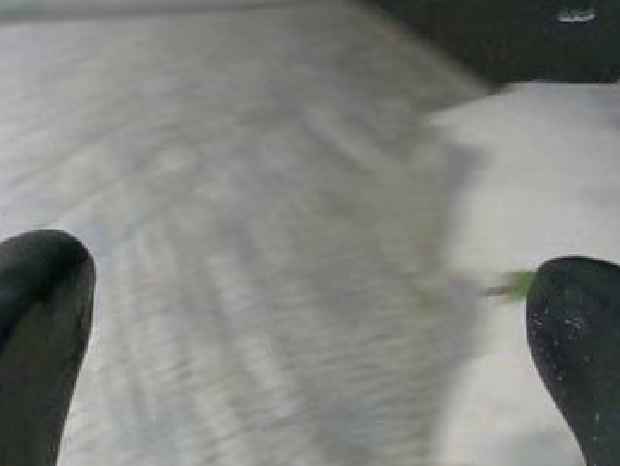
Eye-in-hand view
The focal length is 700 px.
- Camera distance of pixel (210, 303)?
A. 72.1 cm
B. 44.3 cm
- A
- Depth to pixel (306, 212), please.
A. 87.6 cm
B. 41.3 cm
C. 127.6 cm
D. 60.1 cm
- A
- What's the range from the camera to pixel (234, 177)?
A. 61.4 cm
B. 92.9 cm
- B
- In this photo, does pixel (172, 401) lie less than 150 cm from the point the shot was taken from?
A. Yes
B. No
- A
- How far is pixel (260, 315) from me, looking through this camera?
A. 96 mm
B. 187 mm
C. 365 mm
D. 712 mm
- D
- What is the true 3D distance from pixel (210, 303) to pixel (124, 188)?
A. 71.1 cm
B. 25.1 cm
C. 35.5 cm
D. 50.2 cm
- B
